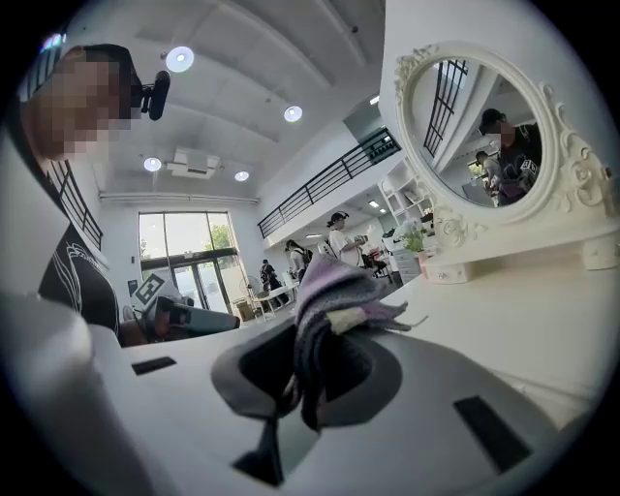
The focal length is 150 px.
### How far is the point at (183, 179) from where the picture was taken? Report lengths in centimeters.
386.0 cm

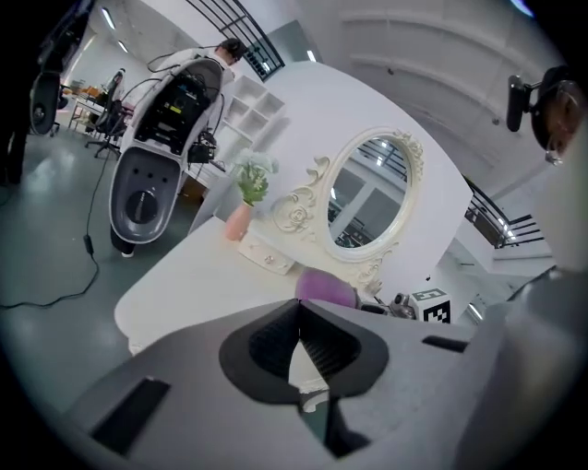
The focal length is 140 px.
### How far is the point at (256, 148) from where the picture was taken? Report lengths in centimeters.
162.1 cm

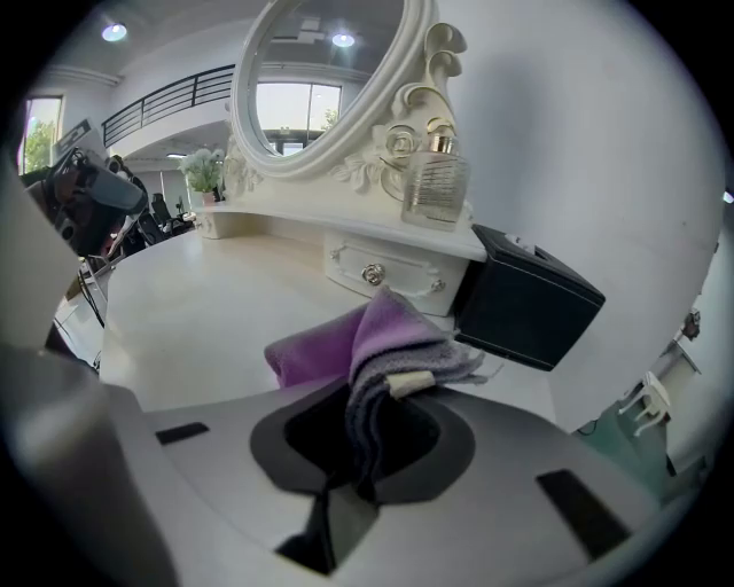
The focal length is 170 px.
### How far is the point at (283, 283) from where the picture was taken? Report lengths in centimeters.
22.9 cm

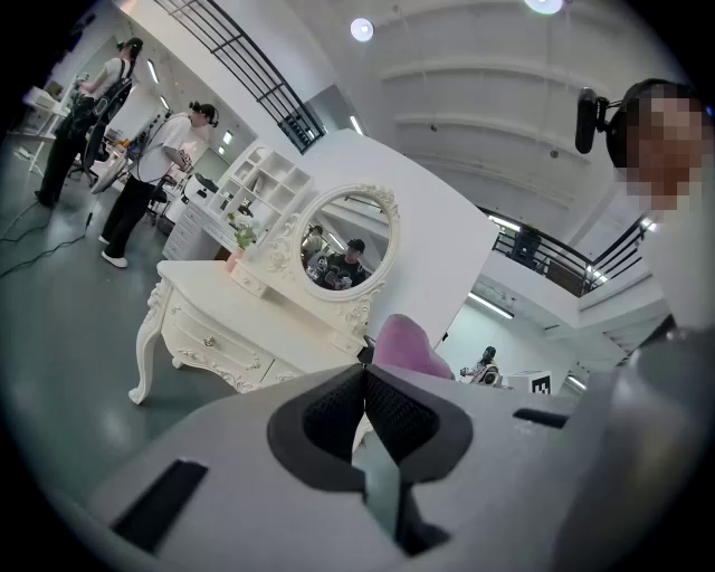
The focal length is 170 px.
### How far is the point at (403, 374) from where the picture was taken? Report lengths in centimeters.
9.3 cm

